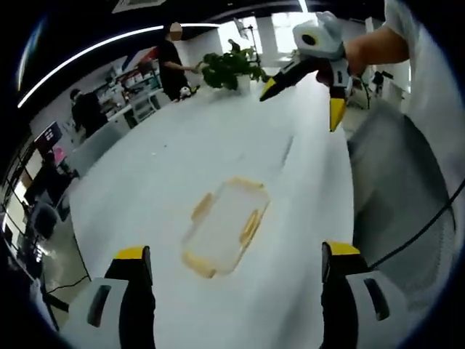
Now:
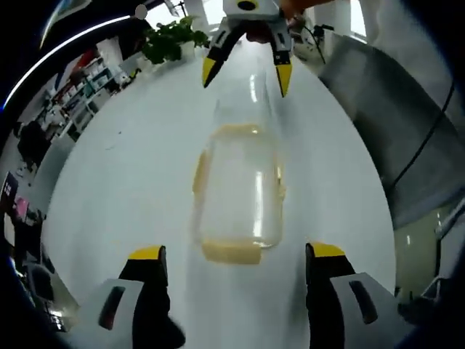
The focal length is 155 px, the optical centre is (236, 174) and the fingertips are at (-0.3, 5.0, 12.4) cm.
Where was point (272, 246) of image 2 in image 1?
[224, 273]
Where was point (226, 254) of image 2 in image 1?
[195, 266]
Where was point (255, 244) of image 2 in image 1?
[213, 268]
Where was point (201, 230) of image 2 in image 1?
[188, 246]
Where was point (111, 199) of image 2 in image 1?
[140, 196]
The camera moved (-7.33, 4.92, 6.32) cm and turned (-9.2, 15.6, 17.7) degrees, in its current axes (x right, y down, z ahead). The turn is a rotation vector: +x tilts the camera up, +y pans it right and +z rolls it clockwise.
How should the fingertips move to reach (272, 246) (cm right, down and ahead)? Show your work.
Same point in image 1: (224, 273)
Lens distortion: large, but it mostly cancels out here
Corrected for the turn = (224, 273) rotated by (9.2, -15.6, -17.7) degrees = (209, 249)
Disparity in x = 209 - 272 = -63 px
Pixels from centre = 209 - 236 = -27 px
Depth = (focal length * move right - pixels from centre * move ahead) / disparity = (155 * (-7.33) - (-27) * 6.32) / (-63) = (-1136.15 - (-170.64)) / (-63) = -965.51 / (-63) = 15.3 cm
Right of the camera ~ 3.9 cm
Down from the camera ~ 7.7 cm
Offset = (right, down, depth) - fingertips = (3.9, 7.7, 15.3) - (-0.3, 5.0, 12.4) = (4.2, 2.7, 2.9) cm
Would the fingertips close on that exact spot? no
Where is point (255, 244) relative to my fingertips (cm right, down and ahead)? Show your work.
Same point in image 1: (213, 268)
Lens distortion: large, but it mostly cancels out here
Corrected for the turn = (213, 268) rotated by (9.2, -15.6, -17.7) degrees = (198, 249)
Disparity in x = 198 - 255 = -57 px
Pixels from centre = 198 - 236 = -38 px
Depth = (focal length * move right - pixels from centre * move ahead) / disparity = (155 * (-7.33) - (-38) * 6.32) / (-57) = (-1136.15 - (-240.16)) / (-57) = -895.99 / (-57) = 15.7 cm
Right of the camera ~ 2.1 cm
Down from the camera ~ 7.7 cm
Offset = (right, down, depth) - fingertips = (2.1, 7.7, 15.7) - (-0.3, 5.0, 12.4) = (2.4, 2.7, 3.3) cm
Would the fingertips close on that exact spot? no
